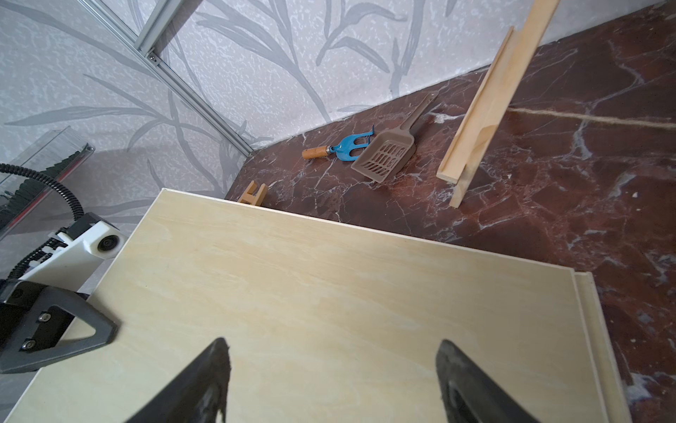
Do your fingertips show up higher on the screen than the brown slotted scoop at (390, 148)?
No.
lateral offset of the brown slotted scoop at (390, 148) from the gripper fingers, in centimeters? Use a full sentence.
Measured left/right from the fingertips, the brown slotted scoop at (390, 148) sits 10.9cm right.
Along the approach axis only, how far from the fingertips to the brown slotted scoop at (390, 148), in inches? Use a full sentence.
For the fingertips to be even with the brown slotted scoop at (390, 148), the arm must advance 15.1in.
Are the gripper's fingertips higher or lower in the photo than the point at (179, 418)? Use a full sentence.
In the photo, the gripper's fingertips appear higher than the point at (179, 418).
